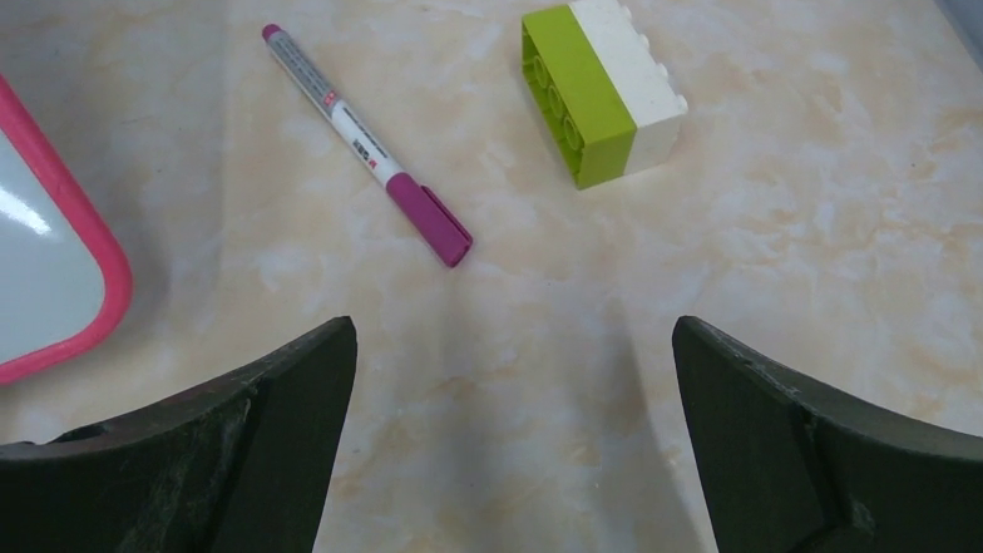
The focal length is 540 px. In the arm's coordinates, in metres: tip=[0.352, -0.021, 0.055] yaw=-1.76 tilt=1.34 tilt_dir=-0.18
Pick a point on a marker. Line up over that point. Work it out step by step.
Marker: pixel (444, 233)
Spot straight below the gripper: (520, 369)
Offset right in the image ≈ -0.028 m
Offset up in the image ≈ 0.046 m
Image right, in the arm's axes = (cos(yaw), sin(yaw)) = (cos(-1.76), sin(-1.76)) = (-0.188, -0.982)
Image up, in the arm's axes = (-sin(yaw), cos(yaw)) = (0.982, -0.188)
Move = offset right × image right + offset up × image up = -0.028 × (-0.188, -0.982) + 0.046 × (0.982, -0.188) = (0.050, 0.019) m
Target = tip + move = (0.352, -0.021) + (0.050, 0.019) = (0.402, -0.002) m
Length of the move = √(0.050² + 0.019²) = 0.053 m
Lined up before moving (within 0.02 m)? 0.053 ≥ 0.02, so no
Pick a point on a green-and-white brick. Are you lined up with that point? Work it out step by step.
Green-and-white brick: pixel (611, 104)
Spot straight below the gripper: (520, 369)
Offset right in the image ≈ 0.032 m
Offset up in the image ≈ 0.084 m
Image right, in the arm's axes = (cos(yaw), sin(yaw)) = (cos(-1.76), sin(-1.76)) = (-0.188, -0.982)
Image up, in the arm's axes = (-sin(yaw), cos(yaw)) = (0.982, -0.188)
Move = offset right × image right + offset up × image up = 0.032 × (-0.188, -0.982) + 0.084 × (0.982, -0.188) = (0.076, -0.047) m
Target = tip + move = (0.352, -0.021) + (0.076, -0.047) = (0.428, -0.068) m
Length of the move = √(0.076² + (-0.047)²) = 0.089 m
Lined up (within 0.02 m)? 0.089 ≥ 0.02, so no
